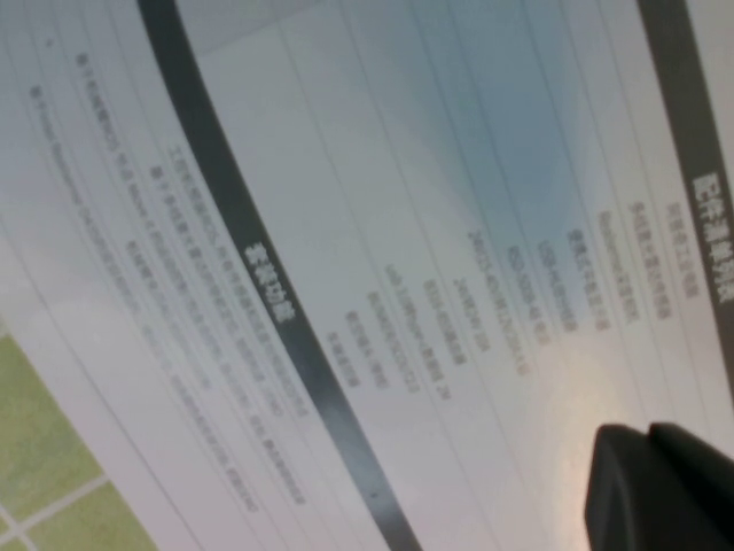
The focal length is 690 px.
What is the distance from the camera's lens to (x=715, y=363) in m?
0.154

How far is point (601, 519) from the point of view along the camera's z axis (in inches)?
4.38

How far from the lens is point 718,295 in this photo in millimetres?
149

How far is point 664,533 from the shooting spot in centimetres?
8.4

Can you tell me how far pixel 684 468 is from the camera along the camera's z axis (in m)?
0.099

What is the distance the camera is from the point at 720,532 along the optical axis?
3.38 inches

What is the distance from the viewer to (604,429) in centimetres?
11.5
